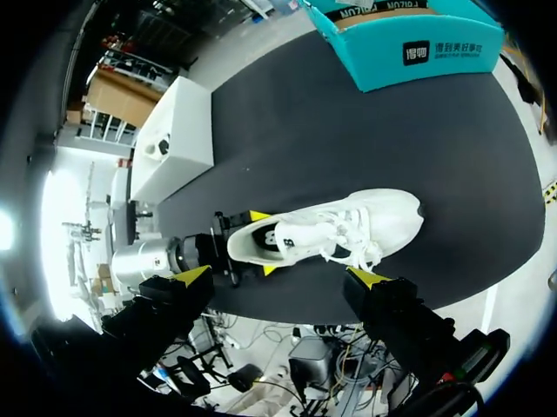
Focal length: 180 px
further back: the spot at pixel (312, 340) or the spot at pixel (131, 268):
The spot at pixel (312, 340)
depth at the spot at pixel (151, 137):
22.4 inches
depth order the spot at pixel (357, 346) vs the spot at pixel (332, 295) - farther:
The spot at pixel (357, 346)
the spot at pixel (150, 105) z-depth:
87.0 inches
